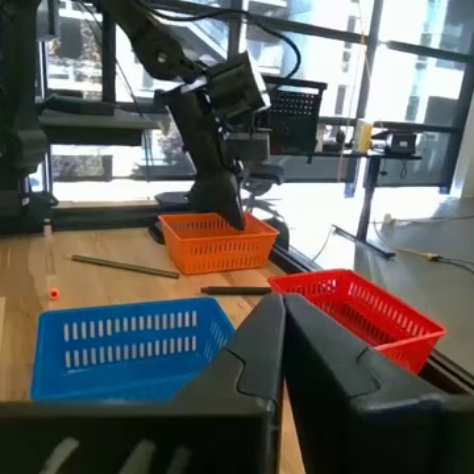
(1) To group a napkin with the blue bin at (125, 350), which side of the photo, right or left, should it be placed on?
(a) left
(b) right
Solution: a
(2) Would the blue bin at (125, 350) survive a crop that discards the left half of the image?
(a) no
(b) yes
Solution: a
